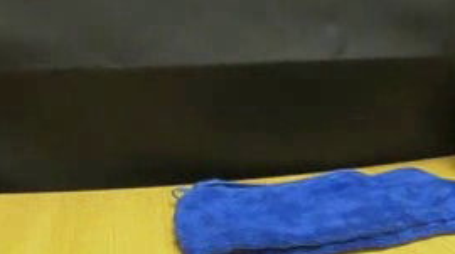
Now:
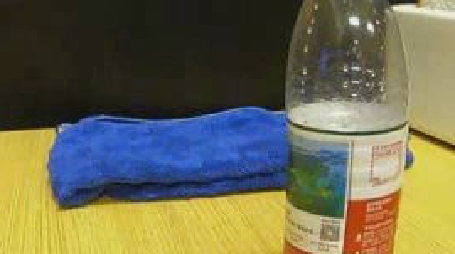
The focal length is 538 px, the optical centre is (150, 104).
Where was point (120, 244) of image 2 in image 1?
out of view
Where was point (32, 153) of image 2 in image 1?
[156, 215]
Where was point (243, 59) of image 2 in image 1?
[343, 128]
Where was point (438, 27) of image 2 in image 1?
out of view
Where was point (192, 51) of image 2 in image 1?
[295, 115]
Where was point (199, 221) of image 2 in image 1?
out of view
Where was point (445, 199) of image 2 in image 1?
out of view
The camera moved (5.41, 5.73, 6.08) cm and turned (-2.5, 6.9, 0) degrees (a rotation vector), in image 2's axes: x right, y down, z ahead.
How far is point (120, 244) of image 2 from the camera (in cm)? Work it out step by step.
In image 1: out of view, so can't triangulate
Depth ≈ 35.5 cm
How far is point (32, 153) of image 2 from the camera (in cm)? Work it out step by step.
In image 1: (156, 215)
Lens distortion: too large to triangulate
Depth ≈ 54.9 cm
